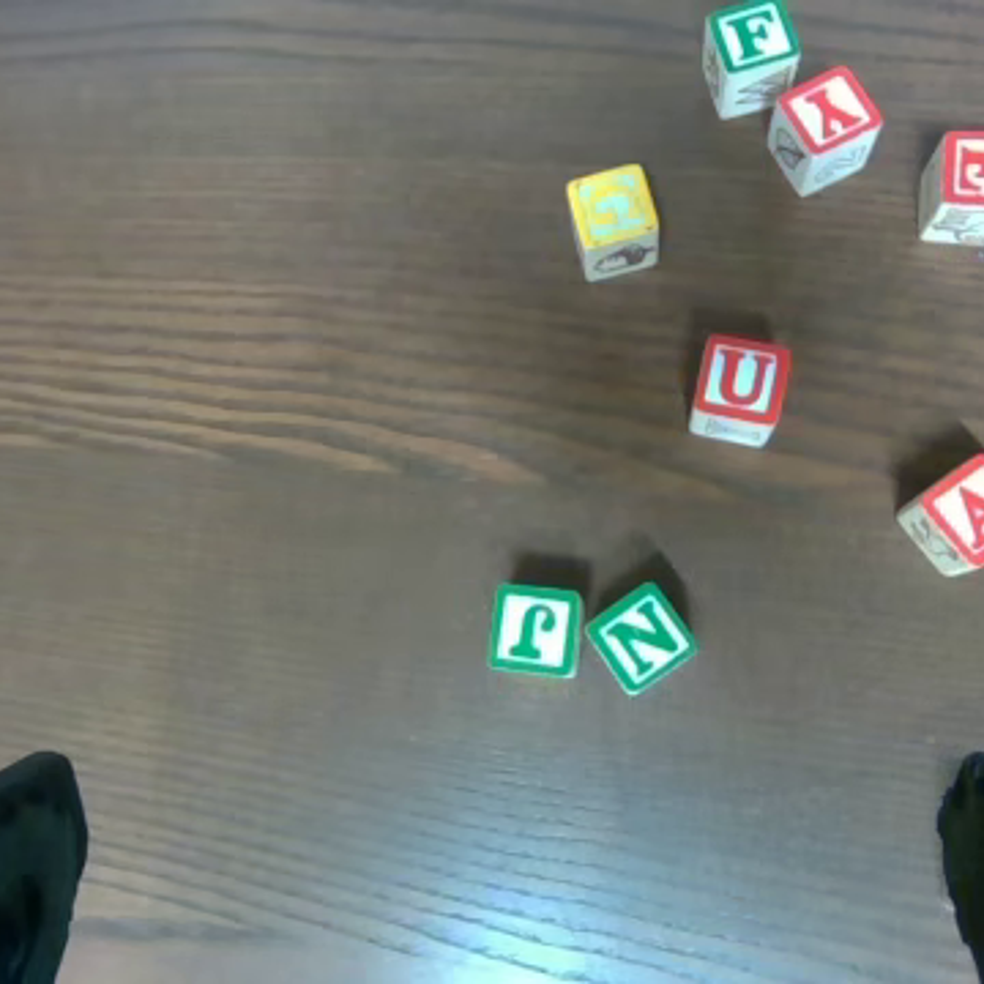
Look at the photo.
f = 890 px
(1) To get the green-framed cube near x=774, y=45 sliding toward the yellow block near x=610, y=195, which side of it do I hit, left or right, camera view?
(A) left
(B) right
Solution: (B) right
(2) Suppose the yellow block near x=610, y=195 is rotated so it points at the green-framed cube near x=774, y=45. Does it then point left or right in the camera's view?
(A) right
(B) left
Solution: (A) right
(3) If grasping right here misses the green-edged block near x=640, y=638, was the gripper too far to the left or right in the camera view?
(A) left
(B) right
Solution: (A) left
